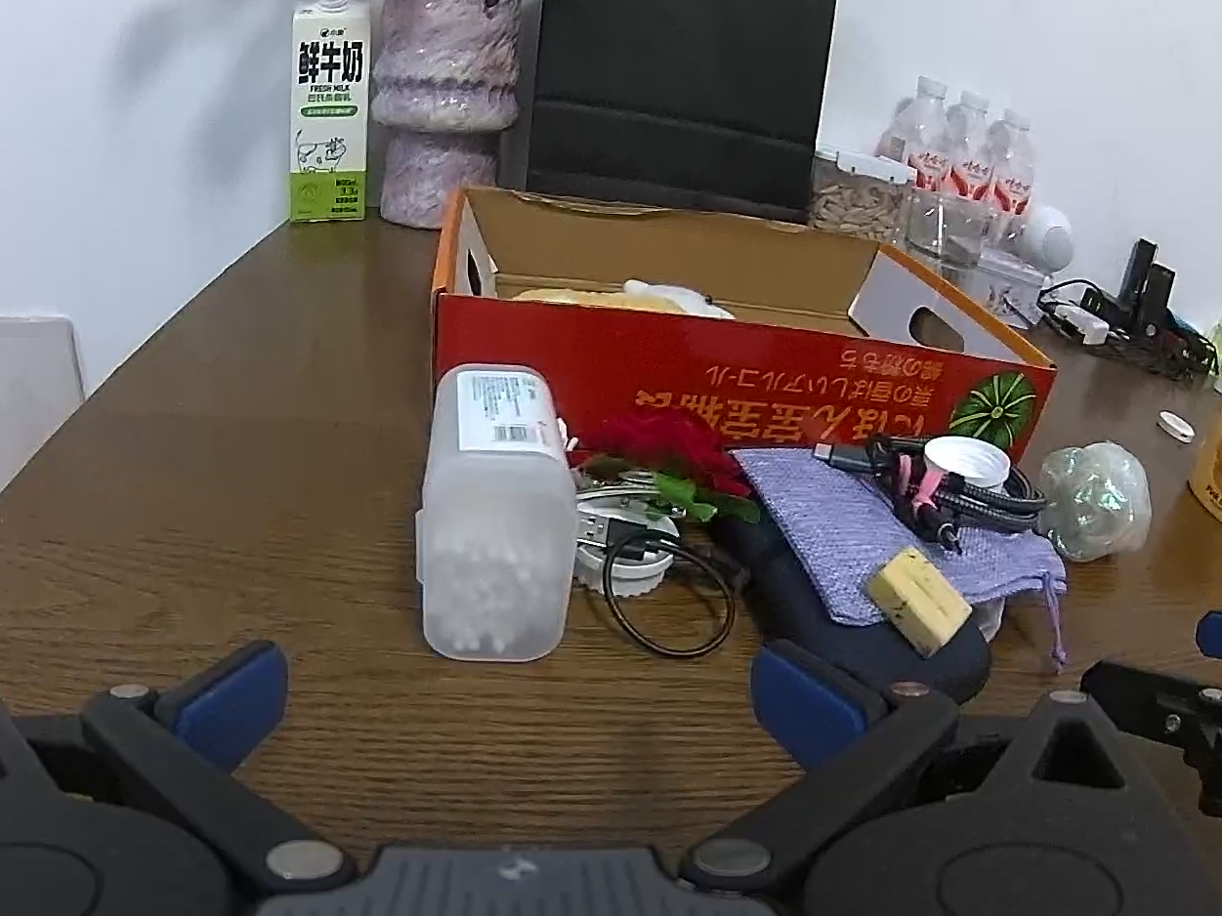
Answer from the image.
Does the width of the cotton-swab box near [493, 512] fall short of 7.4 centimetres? yes
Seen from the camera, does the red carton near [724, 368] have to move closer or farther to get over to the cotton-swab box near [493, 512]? closer
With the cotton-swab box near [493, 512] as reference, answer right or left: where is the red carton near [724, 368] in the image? right
